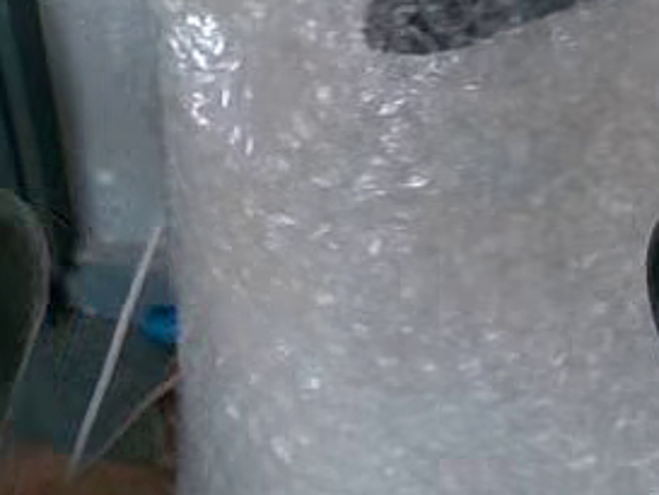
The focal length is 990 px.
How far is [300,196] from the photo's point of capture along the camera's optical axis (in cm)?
24.5

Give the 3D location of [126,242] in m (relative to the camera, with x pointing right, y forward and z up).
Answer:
(-0.204, 0.972, 0.005)

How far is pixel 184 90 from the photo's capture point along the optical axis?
24.9 cm

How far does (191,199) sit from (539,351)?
101mm

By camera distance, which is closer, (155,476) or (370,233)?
(370,233)

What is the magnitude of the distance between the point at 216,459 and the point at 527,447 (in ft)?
0.353

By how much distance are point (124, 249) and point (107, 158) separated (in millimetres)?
101

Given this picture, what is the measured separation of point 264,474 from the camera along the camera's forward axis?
1.015ft

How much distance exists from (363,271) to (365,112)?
0.044 meters

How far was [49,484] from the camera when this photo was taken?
93.7cm

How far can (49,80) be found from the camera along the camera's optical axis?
88.7 centimetres

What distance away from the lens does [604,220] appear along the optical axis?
0.225m

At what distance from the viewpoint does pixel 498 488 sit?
0.277 m

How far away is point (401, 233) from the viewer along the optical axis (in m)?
0.240

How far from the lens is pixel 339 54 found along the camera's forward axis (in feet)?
0.725

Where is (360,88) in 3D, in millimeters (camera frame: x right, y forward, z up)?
(7, 223, 37)

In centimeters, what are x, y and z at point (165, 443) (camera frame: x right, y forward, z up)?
(-16.0, 95.4, -19.0)

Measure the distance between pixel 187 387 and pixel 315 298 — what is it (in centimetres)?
8.5

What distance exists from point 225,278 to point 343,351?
3.9 cm
